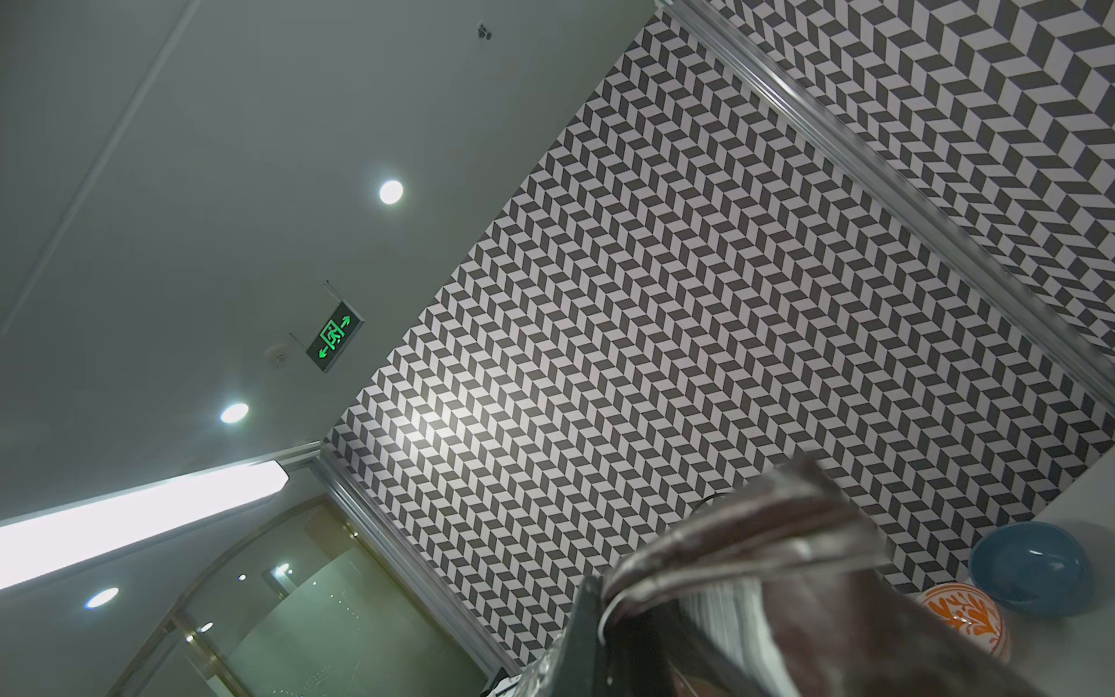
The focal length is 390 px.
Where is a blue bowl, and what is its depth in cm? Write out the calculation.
Location: (1031, 564)
Edge pixels: (1025, 615), (1039, 522)
Apparent size = √((1039 − 1025)² + (615 − 522)²) = 94 px
Actual size ≈ 12.1 cm
Depth = focal length × actual size / apparent size = 390 × 12.1 / 94 = 50.2 cm
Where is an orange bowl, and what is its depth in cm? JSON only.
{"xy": [966, 616], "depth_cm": 48.4}
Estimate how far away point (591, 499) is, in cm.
67.3
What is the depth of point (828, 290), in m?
0.610
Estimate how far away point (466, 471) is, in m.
0.709
